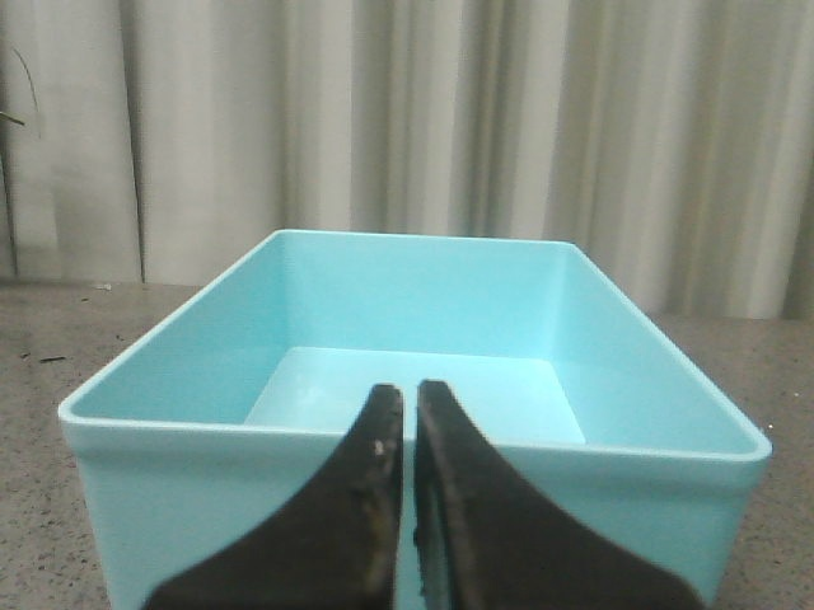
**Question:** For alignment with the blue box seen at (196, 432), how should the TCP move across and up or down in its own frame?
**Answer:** Left: 6.8 cm; down: 4.7 cm.

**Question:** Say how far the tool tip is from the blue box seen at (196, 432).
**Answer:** 11.4 cm.

